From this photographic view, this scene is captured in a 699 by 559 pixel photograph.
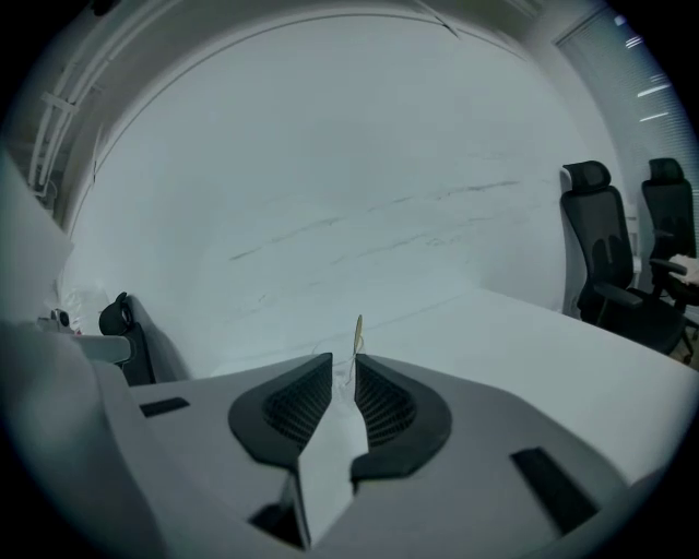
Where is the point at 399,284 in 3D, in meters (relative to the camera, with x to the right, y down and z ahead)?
(0.138, 0.025, 0.443)

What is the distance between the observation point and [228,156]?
36.8cm

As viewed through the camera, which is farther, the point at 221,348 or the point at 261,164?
the point at 221,348

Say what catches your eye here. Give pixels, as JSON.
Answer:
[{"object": "spoon", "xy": [357, 331]}]

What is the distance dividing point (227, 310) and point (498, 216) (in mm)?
931

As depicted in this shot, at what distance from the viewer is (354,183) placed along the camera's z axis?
0.400m

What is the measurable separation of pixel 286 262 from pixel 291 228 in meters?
0.091

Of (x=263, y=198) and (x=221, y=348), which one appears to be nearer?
(x=263, y=198)

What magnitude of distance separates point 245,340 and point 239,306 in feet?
0.375

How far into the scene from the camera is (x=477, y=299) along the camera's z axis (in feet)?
1.287

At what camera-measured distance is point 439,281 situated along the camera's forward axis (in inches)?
17.59

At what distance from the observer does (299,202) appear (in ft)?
1.319

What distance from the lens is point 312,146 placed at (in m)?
0.379

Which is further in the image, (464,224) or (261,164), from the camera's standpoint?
(464,224)

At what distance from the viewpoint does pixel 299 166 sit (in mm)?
387

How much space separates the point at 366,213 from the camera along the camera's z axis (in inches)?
16.25

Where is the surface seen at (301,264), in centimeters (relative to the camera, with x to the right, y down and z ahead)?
(-12.5, -2.8, 42.6)

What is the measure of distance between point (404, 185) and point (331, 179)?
19.8 centimetres
